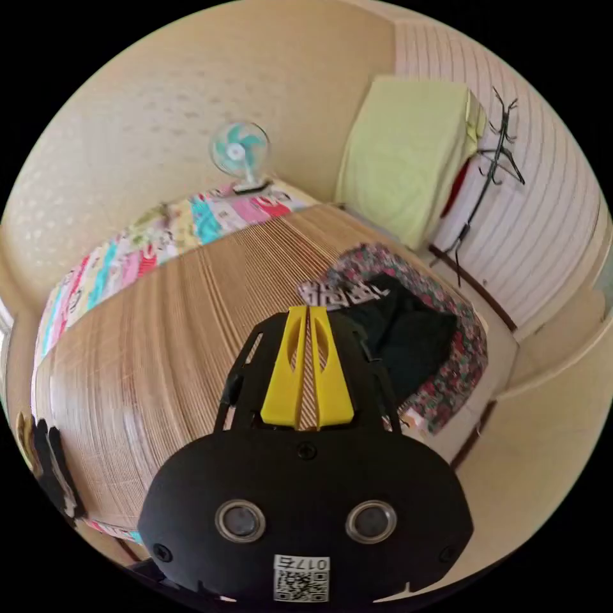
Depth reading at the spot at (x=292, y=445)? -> Approximately 4.6 cm.
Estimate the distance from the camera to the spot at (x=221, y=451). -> Its depth is about 4.2 cm.
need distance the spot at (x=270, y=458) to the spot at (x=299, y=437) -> That's roughly 1.1 cm.
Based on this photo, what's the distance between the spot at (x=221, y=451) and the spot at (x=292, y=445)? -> 2.3 cm or so.
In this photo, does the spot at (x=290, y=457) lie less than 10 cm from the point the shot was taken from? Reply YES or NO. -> YES
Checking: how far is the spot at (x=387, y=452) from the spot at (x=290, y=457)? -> Somewhere around 3.0 cm.
